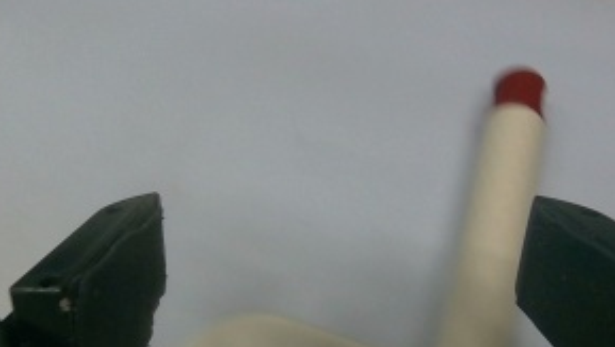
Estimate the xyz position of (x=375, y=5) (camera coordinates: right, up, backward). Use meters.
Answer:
(0.043, 0.105, -0.298)

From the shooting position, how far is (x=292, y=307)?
0.166m

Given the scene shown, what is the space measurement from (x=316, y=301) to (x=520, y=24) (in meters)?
0.211

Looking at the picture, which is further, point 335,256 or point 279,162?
point 279,162

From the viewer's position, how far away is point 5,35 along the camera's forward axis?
298 millimetres

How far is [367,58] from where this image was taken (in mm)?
262

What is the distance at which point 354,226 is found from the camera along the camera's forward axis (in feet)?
0.616

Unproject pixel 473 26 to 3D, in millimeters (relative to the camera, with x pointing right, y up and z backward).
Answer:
(97, 85, -277)

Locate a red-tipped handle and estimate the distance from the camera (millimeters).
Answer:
[494, 220], 186 millimeters

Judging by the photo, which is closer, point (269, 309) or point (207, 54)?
point (269, 309)

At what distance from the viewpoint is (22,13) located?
317 millimetres

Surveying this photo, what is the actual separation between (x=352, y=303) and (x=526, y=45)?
185 mm

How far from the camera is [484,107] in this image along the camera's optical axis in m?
0.231

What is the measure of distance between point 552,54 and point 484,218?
123 millimetres

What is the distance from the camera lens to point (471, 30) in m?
0.275

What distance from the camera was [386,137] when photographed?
0.221 meters

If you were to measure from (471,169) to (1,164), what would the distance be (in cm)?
22.2

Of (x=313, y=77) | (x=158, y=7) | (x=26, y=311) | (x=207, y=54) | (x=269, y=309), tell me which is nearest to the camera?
(x=26, y=311)
